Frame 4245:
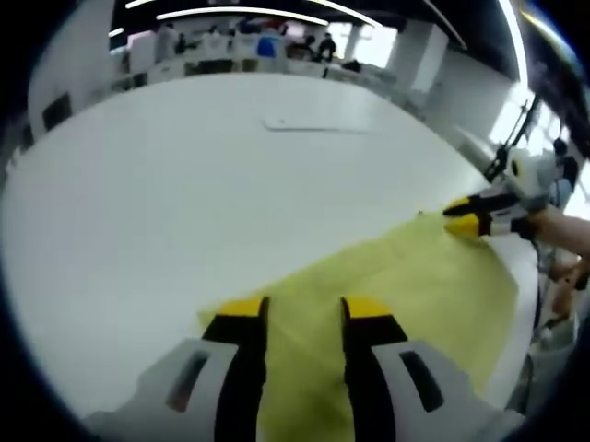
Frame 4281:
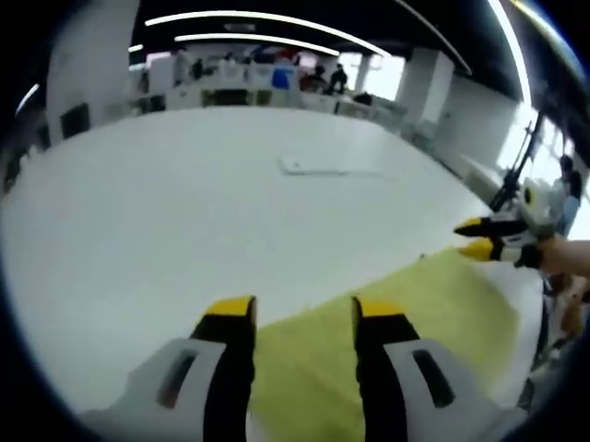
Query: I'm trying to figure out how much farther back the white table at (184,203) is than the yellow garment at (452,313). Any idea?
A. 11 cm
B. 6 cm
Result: B
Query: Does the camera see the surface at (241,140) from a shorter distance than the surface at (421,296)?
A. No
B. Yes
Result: A
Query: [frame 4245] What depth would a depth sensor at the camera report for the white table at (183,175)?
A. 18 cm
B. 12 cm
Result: A
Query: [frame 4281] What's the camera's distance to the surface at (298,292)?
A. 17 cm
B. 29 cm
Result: A
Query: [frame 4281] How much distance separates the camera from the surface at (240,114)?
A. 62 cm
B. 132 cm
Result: A
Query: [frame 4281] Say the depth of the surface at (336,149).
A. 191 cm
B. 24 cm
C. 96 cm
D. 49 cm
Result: D
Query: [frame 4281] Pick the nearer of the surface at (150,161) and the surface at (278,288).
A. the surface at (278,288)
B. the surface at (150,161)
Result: A
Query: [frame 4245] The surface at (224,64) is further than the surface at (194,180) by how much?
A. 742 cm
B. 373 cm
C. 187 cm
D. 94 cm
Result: C
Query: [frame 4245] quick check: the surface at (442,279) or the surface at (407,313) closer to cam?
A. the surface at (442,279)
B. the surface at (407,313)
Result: B
